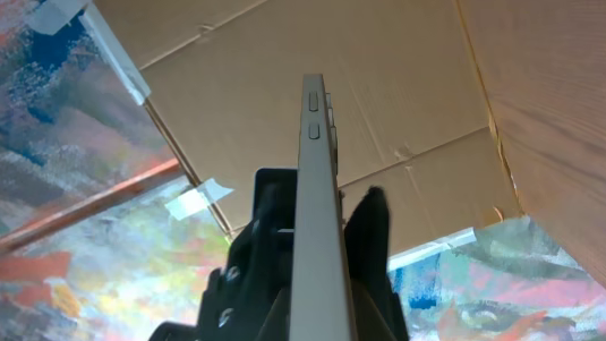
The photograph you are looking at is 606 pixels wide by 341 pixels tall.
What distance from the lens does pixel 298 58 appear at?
0.675 m

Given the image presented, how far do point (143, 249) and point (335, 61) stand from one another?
0.606m

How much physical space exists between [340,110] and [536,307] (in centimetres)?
65.0

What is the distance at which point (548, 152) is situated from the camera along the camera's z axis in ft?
1.641

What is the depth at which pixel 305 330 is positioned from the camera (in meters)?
0.070

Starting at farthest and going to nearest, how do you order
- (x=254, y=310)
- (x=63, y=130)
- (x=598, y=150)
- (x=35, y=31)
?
(x=63, y=130) > (x=35, y=31) > (x=598, y=150) > (x=254, y=310)

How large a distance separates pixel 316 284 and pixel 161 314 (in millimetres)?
981

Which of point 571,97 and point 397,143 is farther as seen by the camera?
point 397,143

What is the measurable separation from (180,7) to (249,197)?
0.386m

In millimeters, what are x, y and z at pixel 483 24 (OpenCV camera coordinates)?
(271, -220, 547)

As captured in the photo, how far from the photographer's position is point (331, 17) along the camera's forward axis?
0.645 m

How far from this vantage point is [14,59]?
0.715 metres

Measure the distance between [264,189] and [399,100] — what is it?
0.526 m

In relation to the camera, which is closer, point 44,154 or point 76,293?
point 44,154

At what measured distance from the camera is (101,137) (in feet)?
2.497

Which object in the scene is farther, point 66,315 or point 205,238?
point 66,315

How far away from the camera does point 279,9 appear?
2.121 ft

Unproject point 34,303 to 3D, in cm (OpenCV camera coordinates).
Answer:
(-69.0, 34.1, 94.5)

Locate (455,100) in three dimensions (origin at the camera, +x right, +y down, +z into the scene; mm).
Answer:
(285, -131, 679)

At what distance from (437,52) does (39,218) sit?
0.926 meters

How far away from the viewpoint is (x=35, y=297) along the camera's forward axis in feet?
3.078

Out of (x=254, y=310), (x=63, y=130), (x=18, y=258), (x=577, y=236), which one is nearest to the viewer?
(x=254, y=310)

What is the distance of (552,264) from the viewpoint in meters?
0.788
